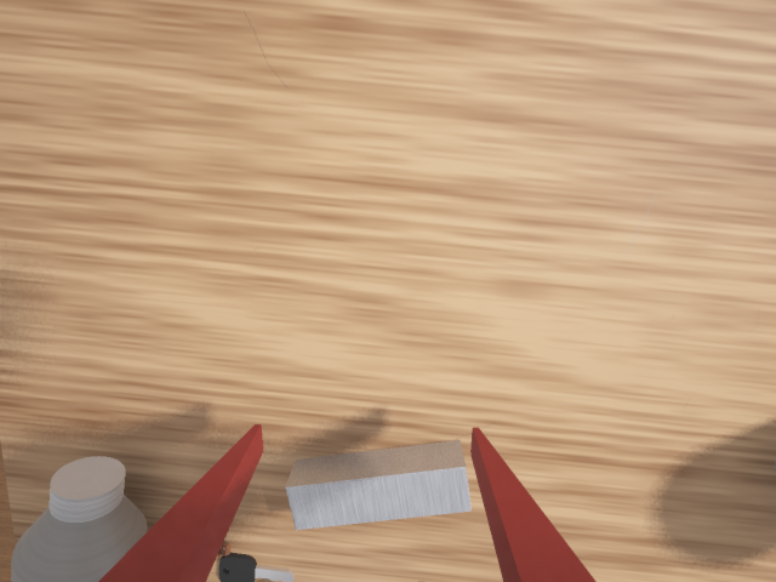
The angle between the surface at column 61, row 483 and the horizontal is 90°.
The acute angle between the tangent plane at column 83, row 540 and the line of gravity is 47°.
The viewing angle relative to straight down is 14°.
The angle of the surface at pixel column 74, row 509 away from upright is 76°.
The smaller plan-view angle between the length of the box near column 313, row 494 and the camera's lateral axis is 9°.
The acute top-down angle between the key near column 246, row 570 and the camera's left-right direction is 7°.
